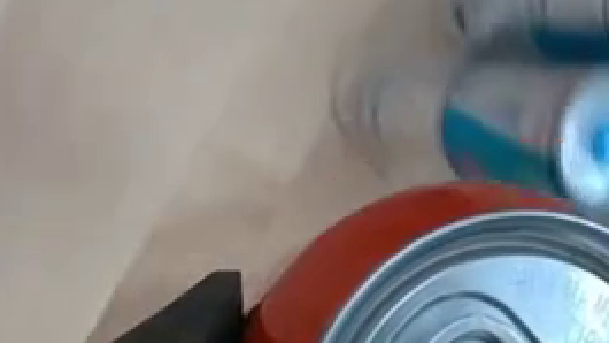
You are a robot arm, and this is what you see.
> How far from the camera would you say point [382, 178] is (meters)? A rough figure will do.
approx. 0.38 m
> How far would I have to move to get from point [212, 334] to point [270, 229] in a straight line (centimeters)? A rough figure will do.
approx. 28 cm
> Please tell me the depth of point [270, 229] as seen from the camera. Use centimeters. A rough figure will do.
approx. 36 cm
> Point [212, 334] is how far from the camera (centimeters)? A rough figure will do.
approx. 9 cm
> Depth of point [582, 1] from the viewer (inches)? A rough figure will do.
approx. 11 in
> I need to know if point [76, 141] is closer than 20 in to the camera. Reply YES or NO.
YES
